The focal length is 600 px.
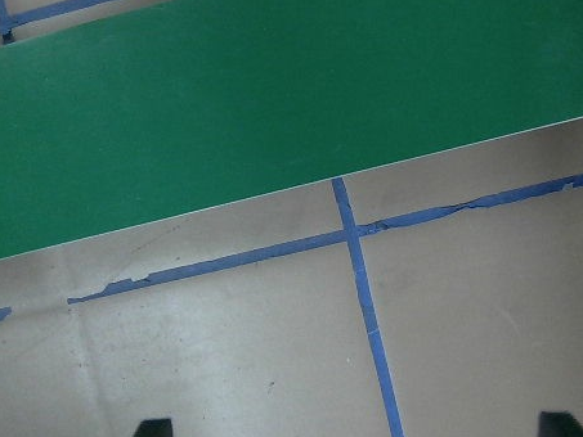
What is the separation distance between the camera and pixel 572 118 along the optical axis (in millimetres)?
398

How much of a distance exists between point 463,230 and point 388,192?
7.0cm

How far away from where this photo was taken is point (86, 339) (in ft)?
1.72

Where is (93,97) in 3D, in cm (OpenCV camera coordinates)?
(-14.3, -8.8, 43.3)

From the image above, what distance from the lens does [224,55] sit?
0.42 metres

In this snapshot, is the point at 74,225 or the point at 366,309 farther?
the point at 366,309

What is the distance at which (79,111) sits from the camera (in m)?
0.43

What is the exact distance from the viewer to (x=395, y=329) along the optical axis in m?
0.50

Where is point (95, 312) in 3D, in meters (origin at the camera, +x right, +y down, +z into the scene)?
(-0.169, 0.082, 0.522)

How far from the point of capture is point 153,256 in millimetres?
513

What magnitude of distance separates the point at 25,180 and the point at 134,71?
4.50 inches

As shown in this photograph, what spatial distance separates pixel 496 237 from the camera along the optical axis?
485 mm

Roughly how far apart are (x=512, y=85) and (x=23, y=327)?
447mm

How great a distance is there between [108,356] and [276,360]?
0.15 meters

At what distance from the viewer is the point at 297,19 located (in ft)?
1.36

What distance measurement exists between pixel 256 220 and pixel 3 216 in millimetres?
192

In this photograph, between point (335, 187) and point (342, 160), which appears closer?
point (342, 160)

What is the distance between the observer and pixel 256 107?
420 millimetres

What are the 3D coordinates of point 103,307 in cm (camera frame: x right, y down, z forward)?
(-16.2, 7.7, 52.1)

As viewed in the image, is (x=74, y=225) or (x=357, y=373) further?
(x=357, y=373)

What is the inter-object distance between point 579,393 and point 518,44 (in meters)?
0.29
